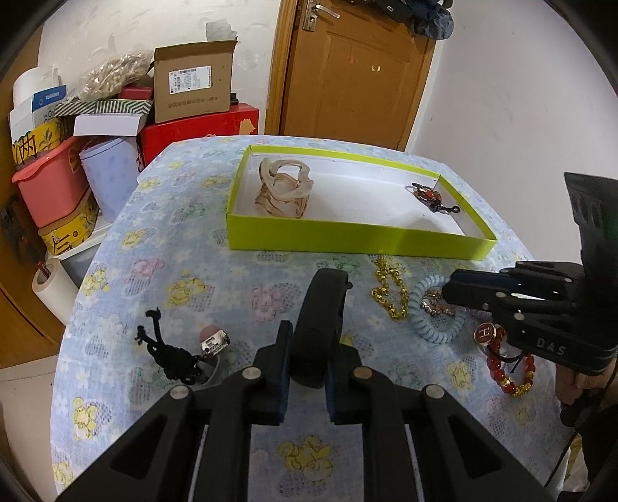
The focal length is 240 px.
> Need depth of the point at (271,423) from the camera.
6.5 cm
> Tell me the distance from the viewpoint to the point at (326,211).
23.2 cm
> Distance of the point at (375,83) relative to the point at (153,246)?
119.7 cm
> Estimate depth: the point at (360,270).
18.4 cm
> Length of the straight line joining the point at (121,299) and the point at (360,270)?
18.5 cm
